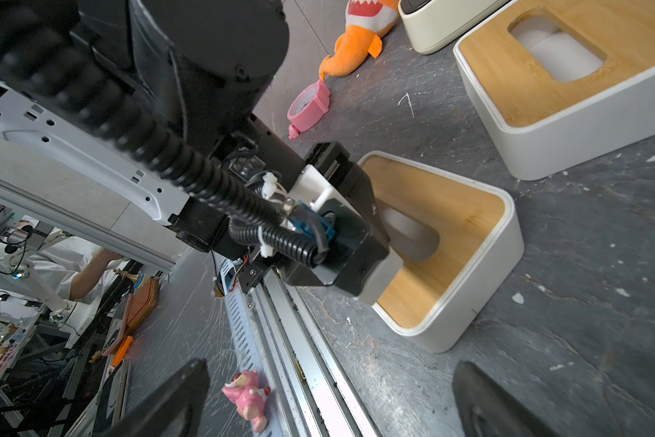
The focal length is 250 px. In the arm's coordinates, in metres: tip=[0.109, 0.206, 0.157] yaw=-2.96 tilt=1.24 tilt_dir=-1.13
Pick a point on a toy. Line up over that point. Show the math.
Toy: pixel (247, 395)
Spot straight below the gripper: (455, 413)
Gap right in the picture ~ -0.203 m
Gap up in the picture ~ 0.022 m
Picture right, in the arm's axes = (cos(yaw), sin(yaw)) = (cos(-2.96), sin(-2.96)) = (-0.984, -0.181)
Picture up, in the arm's axes = (-sin(yaw), cos(yaw)) = (0.181, -0.984)
Move = gap right * picture right + gap up * picture up = -0.203 * (-0.984, -0.181) + 0.022 * (0.181, -0.984) = (0.204, 0.015) m
Goal = tip + move = (0.109, 0.206) + (0.204, 0.015) = (0.313, 0.221) m
Distance to move = sqrt(0.204**2 + 0.015**2) = 0.205 m
Lined up to begin with (within 0.02 m)? 0.205 >= 0.02, so no
